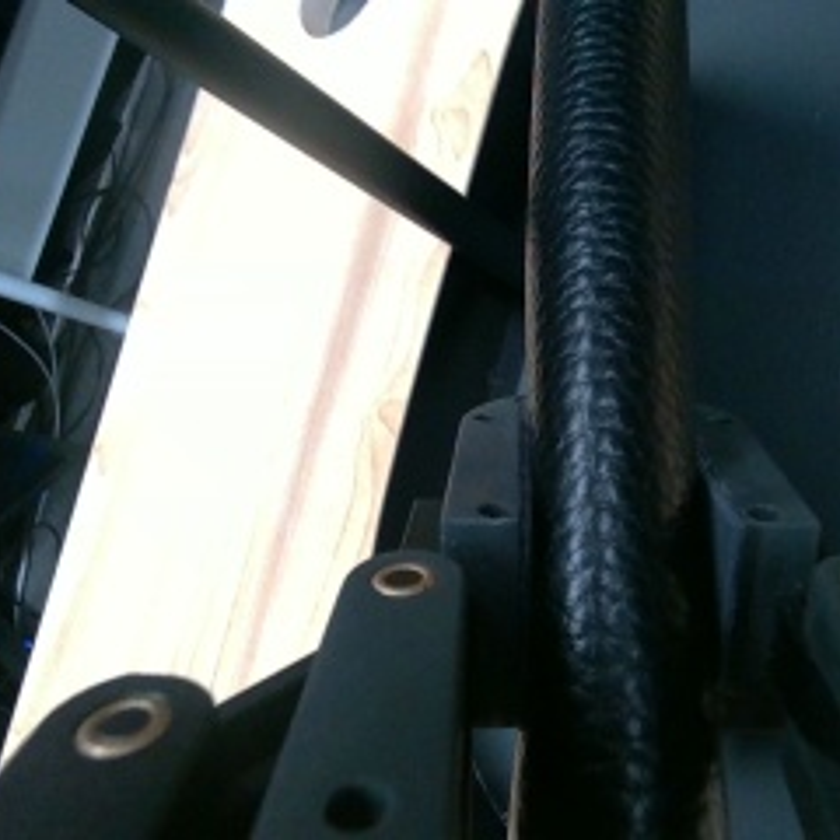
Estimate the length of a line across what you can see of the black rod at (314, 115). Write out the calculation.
Physical size ≈ 1.1 cm
Endpoints: (296, 144), (328, 95)
Apparent size = √((328 - 296)² + (144 - 95)²) = 59 px
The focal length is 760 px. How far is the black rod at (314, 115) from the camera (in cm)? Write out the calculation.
Distance from the camera = focal length × physical size / apparent size = 760 × 1.1 / 59 = 14.2 cm
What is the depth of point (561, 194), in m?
0.103
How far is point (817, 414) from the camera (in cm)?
16.9
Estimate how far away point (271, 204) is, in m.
0.299
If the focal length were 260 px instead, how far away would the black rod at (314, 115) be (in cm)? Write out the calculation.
Distance from the camera = focal length × physical size / apparent size = 260 × 1.1 / 59 = 4.8 cm
